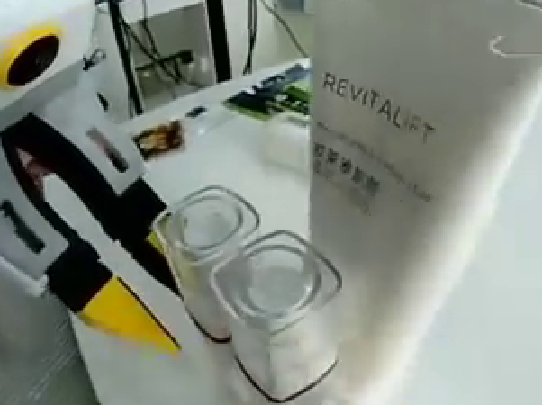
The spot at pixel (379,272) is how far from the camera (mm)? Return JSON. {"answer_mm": 86}
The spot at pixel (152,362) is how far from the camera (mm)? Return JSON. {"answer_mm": 203}
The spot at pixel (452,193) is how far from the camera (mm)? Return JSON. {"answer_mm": 61}
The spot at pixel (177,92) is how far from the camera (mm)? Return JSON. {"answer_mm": 2097}
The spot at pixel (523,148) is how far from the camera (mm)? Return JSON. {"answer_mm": 336}
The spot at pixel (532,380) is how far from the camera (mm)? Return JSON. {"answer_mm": 161}
